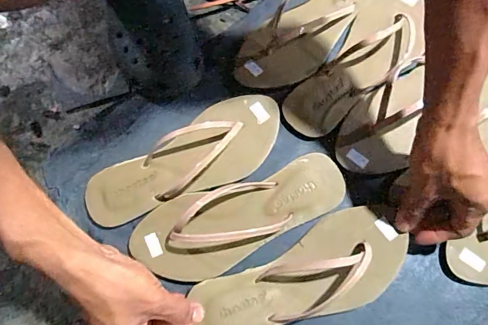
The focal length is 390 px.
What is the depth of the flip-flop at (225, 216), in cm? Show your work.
Endpoints: (131, 256), (346, 185)
Real size ≈ 24.1 cm
Size in pixels = √((346 − 131)² + (256 − 185)²) = 226 px
Distance from the camera = focal length × real size ÷ size in pixels = 390 × 24.1 ÷ 226 = 41.6 cm
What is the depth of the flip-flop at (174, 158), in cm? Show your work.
Endpoints: (86, 211), (279, 115)
Real size ≈ 24.5 cm
Size in pixels = √((279 − 86)² + (211 − 115)²) = 216 px
Distance from the camera = focal length × real size ÷ size in pixels = 390 × 24.5 ÷ 216 = 44.2 cm
